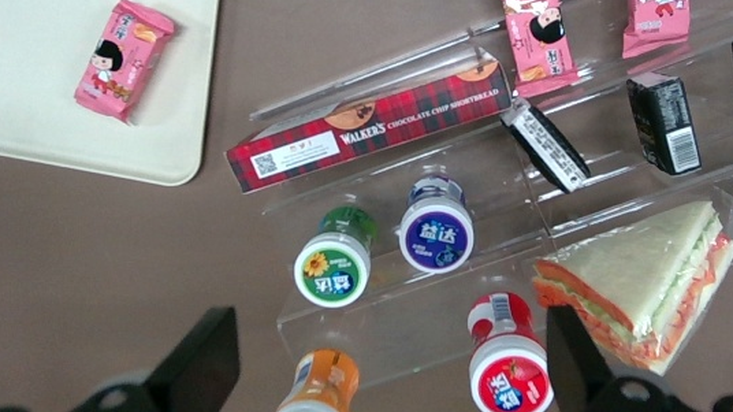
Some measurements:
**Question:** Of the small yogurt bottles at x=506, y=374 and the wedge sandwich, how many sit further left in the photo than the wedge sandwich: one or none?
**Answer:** One

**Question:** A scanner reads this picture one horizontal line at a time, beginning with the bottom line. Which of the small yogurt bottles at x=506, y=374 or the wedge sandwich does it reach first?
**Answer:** The small yogurt bottles

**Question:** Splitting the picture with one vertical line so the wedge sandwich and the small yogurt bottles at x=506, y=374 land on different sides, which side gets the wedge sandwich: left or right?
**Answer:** Right

